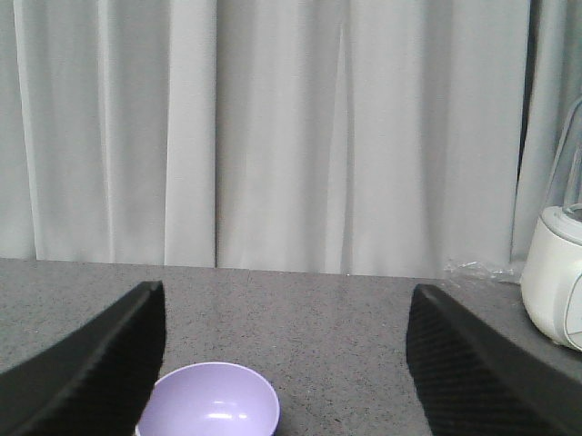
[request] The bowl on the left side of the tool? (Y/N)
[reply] Y.
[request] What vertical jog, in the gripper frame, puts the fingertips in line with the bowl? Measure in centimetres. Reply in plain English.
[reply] I'd say 30 centimeters down.
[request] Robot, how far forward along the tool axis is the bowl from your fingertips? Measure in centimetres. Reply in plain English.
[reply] About 28 centimeters along the axis.
